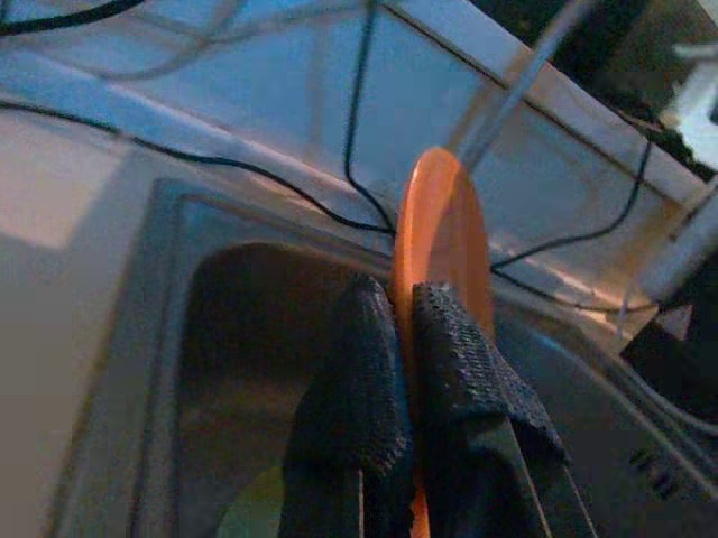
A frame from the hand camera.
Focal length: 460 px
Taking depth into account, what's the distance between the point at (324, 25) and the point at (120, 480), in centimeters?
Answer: Roughly 37 centimeters in a straight line.
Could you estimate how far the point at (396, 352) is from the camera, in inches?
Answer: The camera is 3 inches from the point at (396, 352).
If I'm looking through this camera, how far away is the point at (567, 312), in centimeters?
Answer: 59 centimeters.
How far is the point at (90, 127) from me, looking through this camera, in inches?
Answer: The camera is 14 inches from the point at (90, 127).
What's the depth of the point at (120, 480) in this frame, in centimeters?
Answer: I'd estimate 14 centimeters.
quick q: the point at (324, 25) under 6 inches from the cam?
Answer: no
